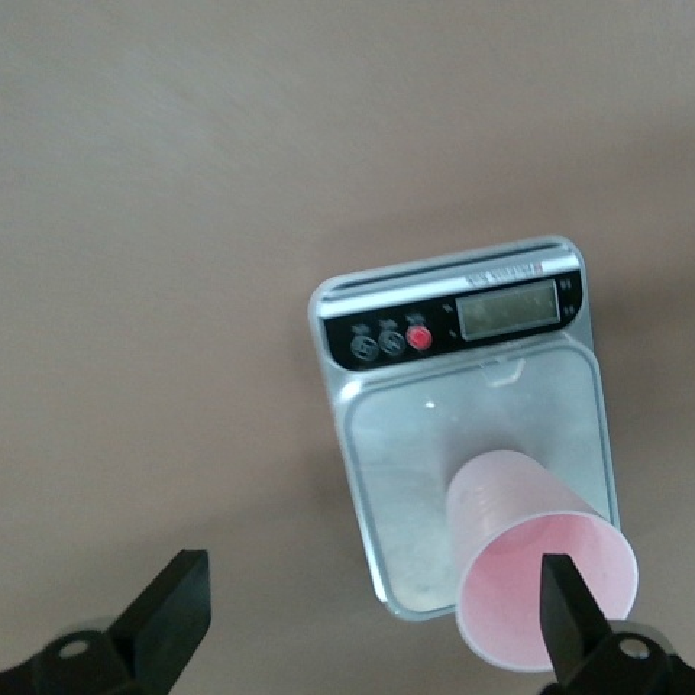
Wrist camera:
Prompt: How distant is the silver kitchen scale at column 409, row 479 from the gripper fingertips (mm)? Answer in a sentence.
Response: The Euclidean distance from the gripper fingertips to the silver kitchen scale at column 409, row 479 is 141 mm.

